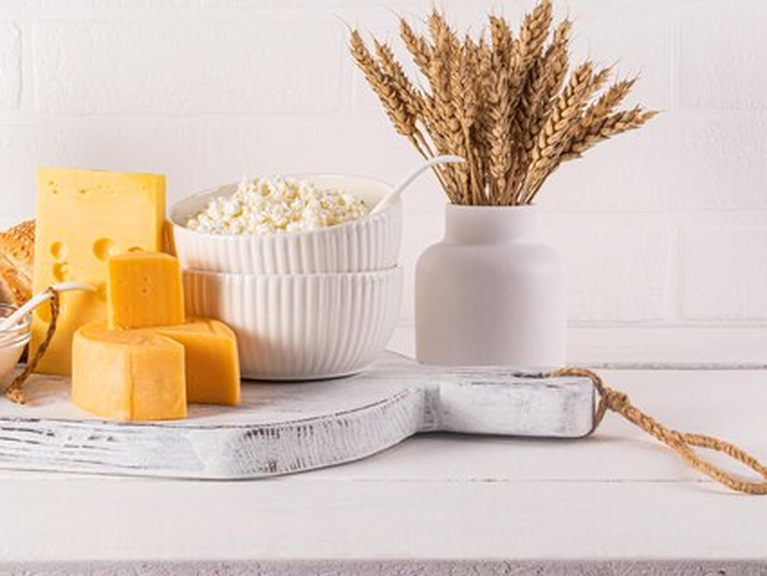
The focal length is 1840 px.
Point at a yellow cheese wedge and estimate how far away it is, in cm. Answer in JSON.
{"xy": [87, 244], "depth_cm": 114.0}
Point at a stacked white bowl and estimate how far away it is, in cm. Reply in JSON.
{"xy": [298, 286], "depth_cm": 109.5}
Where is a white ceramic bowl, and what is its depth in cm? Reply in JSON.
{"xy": [295, 244], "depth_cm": 109.6}
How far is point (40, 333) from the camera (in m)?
1.144
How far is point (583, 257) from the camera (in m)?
1.398
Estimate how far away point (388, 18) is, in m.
1.374
